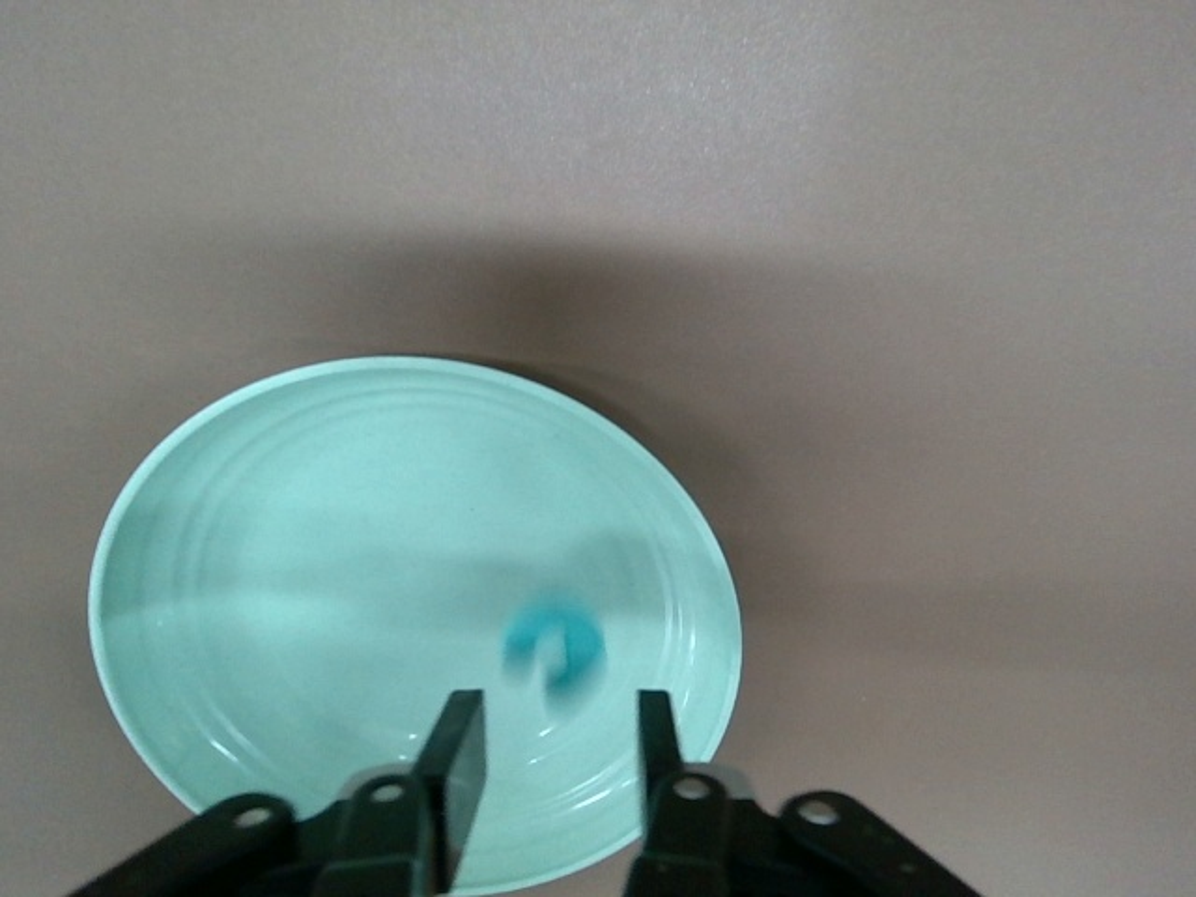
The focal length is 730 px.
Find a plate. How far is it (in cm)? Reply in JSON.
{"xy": [281, 561], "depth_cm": 23.4}
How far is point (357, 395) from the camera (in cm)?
20.8
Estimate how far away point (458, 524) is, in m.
0.231
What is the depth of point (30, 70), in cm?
18.6
